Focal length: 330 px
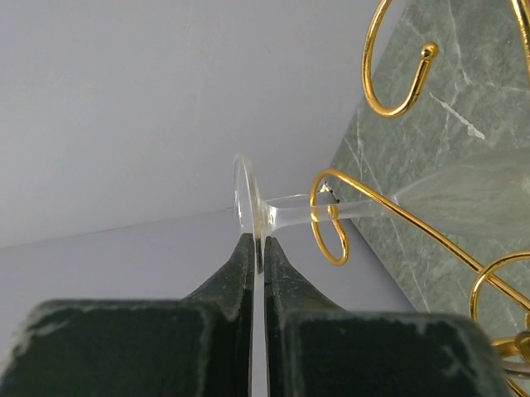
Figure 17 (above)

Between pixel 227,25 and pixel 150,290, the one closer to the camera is pixel 227,25.
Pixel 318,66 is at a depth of 51 centimetres.
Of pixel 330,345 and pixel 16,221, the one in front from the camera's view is pixel 330,345.
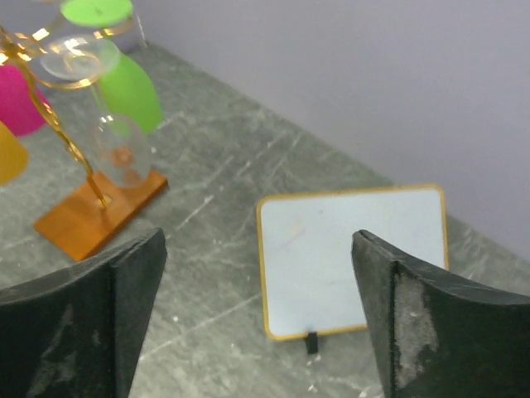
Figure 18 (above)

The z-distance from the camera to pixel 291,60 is 66 centimetres.
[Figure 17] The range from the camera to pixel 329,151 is 67 centimetres.
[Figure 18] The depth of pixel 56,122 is 44 centimetres.
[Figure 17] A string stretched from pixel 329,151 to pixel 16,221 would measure 56 centimetres.
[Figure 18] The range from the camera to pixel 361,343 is 50 centimetres.
